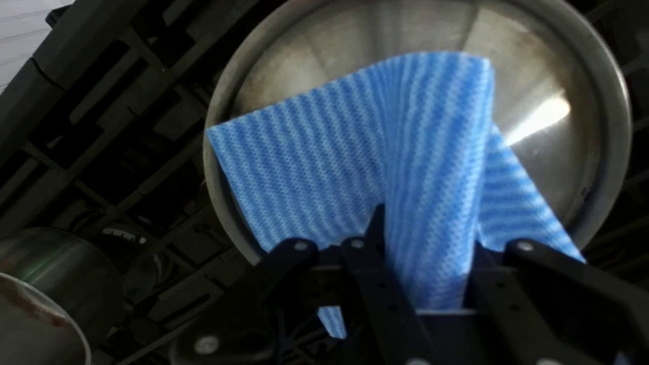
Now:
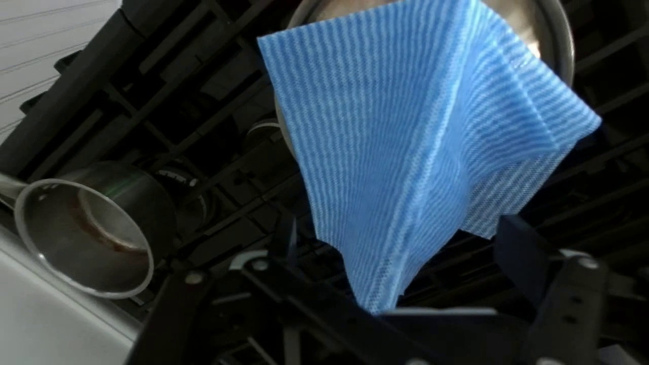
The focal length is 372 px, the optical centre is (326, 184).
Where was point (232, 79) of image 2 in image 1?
[175, 130]
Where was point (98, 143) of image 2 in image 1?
[25, 206]
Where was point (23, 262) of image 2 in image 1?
out of view
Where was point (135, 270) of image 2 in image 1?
[77, 350]
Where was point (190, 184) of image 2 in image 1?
[140, 242]
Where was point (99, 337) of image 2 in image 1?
out of view
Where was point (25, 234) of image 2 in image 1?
out of view
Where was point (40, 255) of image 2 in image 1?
out of view
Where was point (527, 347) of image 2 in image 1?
on the gripper
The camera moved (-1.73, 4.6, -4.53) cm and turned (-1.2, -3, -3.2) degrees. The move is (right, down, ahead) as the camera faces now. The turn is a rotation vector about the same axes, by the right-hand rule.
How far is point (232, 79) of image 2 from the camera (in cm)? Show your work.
Match in image 1: (175, 130)
Lens distortion: small
With the camera's turn undone = (175, 130) rotated by (1.2, 3, 3.2) degrees = (200, 115)
Shift in y = 115 − 79 = 36 px
Pixels from centre = 115 − 184 = -69 px
Depth = (focal length × move down − pixels from centre × move ahead) ÷ shift = (372 × 4.6 − (-69) × (-4.53)) ÷ 36 = (1711.2 − 312.57) ÷ 36 = 1398.63 ÷ 36 = 38.9 cm
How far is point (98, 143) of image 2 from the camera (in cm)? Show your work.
Match in image 1: (25, 206)
Lens distortion: small
With the camera's turn undone = (25, 206) rotated by (1.2, 3, 3.2) degrees = (56, 182)
Shift in x = 56 − 98 = -42 px
Pixels from centre = 56 − 326 = -270 px
Depth = (focal length × move right − pixels from centre × move ahead) ÷ shift = (372 × (-1.73) − (-270) × (-4.53)) ÷ (-42) = (-643.56 − 1223.1) ÷ (-42) = -1866.66 ÷ (-42) = 44.4 cm
